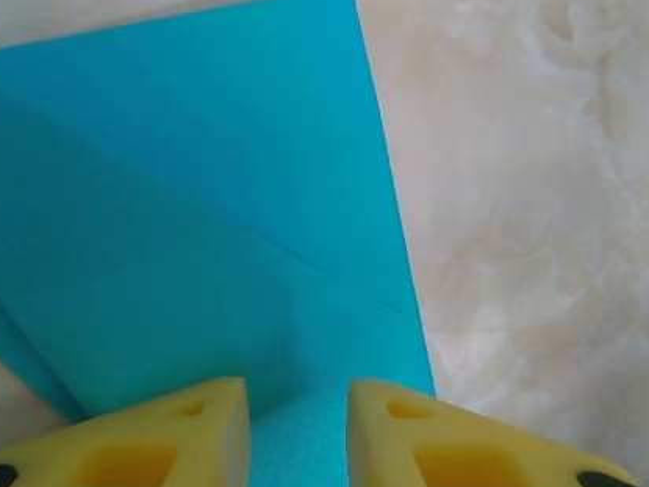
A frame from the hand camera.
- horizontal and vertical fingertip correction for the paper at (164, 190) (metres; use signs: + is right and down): [-0.018, -0.034]
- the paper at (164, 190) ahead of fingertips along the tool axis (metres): 0.006
